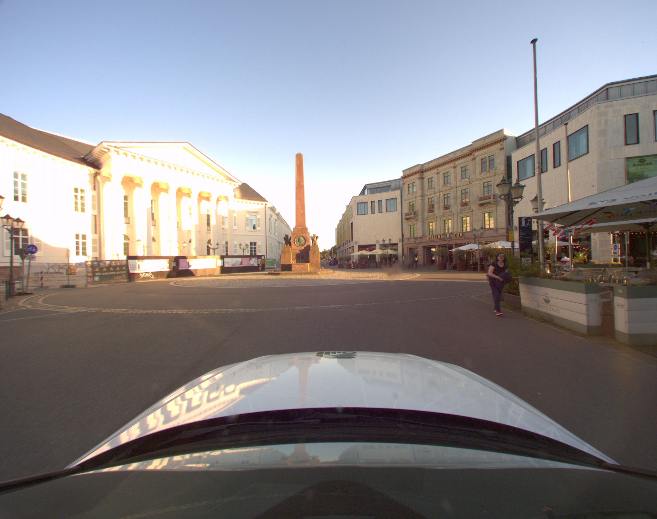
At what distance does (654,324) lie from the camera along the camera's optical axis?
4112 millimetres

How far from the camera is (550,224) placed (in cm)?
754

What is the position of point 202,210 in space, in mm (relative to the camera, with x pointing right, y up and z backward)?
(-21558, 7689, -40448)

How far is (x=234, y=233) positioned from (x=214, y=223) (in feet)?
23.9

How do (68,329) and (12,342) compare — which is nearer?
(12,342)

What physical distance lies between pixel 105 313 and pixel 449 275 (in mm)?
19625

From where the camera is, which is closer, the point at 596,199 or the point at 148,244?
the point at 596,199

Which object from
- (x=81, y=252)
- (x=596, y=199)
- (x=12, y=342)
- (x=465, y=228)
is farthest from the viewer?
(x=465, y=228)

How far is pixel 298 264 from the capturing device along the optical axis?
73.1 ft

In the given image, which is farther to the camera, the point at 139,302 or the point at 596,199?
the point at 139,302

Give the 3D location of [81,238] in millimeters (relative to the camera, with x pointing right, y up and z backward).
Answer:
(-29408, 2280, -28723)

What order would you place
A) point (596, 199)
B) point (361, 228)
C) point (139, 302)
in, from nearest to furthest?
point (596, 199) → point (139, 302) → point (361, 228)

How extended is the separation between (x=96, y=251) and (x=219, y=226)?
16.5 metres

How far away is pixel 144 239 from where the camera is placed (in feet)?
101

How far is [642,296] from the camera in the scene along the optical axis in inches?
162

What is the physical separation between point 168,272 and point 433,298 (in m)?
29.3

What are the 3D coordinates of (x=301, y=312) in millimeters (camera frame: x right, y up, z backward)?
(-921, -1541, -7106)

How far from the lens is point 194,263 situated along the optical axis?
31.1 meters

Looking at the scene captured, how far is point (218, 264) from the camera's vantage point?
33846 millimetres

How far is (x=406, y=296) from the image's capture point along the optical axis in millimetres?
9440

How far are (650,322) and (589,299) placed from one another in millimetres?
1549

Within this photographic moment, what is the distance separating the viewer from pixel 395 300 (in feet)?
28.6

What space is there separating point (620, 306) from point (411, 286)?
8.32 meters
